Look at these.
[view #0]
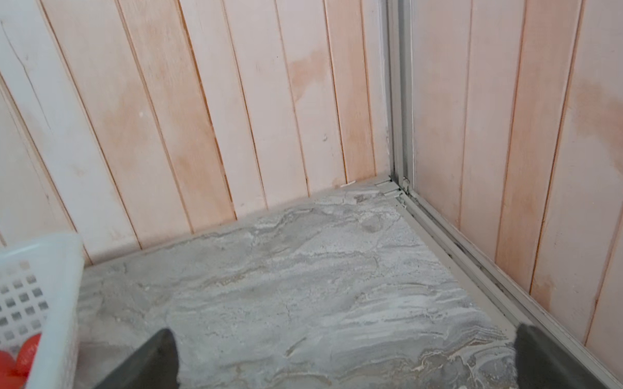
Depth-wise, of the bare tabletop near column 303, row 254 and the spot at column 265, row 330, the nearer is the spot at column 265, row 330.
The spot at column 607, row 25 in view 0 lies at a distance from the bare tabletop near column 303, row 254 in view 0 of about thirty-eight centimetres.
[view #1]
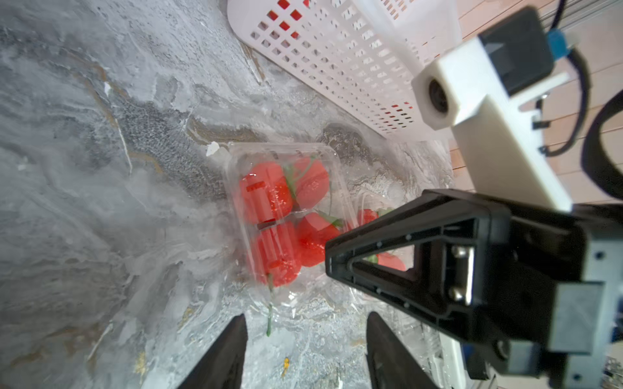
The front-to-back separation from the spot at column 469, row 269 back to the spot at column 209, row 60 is seven centimetres.
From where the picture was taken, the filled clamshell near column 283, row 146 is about twenty centimetres away.
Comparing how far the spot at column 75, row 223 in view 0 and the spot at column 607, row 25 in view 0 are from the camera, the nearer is the spot at column 607, row 25 in view 0.
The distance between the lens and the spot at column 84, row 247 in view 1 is eleven centimetres.
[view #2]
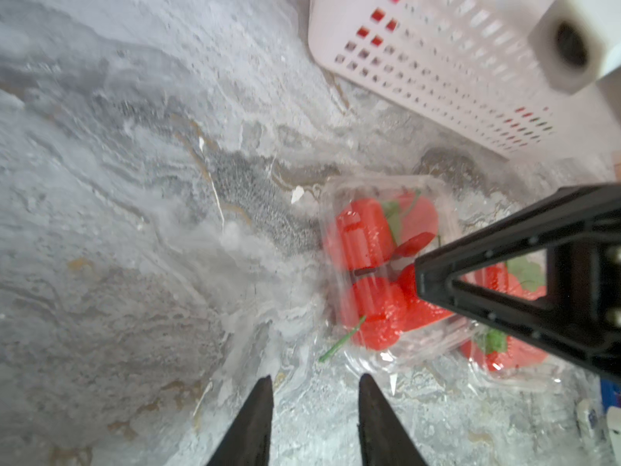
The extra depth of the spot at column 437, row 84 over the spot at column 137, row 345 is seven centimetres.
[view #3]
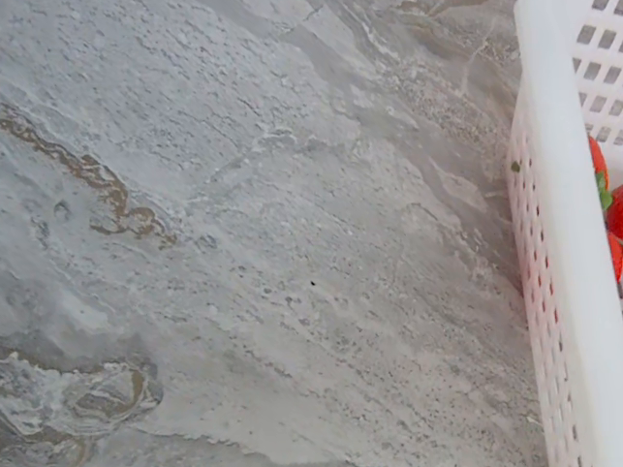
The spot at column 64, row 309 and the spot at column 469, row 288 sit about fifteen centimetres from each other.
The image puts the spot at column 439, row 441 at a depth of twenty-four centimetres.
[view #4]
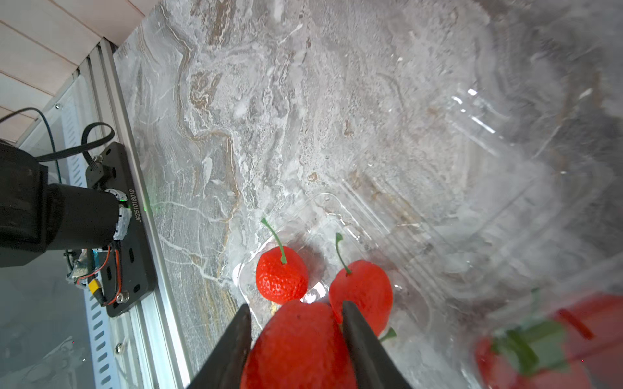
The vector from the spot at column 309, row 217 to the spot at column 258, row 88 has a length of fourteen centimetres.
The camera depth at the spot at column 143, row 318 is twenty-three centimetres.
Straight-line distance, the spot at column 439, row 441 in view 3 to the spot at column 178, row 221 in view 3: twelve centimetres.
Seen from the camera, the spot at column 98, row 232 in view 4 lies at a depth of twenty-three centimetres.
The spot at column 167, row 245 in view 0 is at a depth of fifty-three centimetres.
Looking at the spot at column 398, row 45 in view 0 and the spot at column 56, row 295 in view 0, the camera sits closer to the spot at column 56, row 295 in view 0.
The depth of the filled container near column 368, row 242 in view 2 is fifteen centimetres.
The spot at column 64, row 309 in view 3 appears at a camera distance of twenty-five centimetres.
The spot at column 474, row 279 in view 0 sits forty centimetres from the camera.
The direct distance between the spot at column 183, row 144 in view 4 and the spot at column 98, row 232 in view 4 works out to twelve centimetres.
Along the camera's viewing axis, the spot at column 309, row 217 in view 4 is eighteen centimetres out.
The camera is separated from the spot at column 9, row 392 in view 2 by ten centimetres.
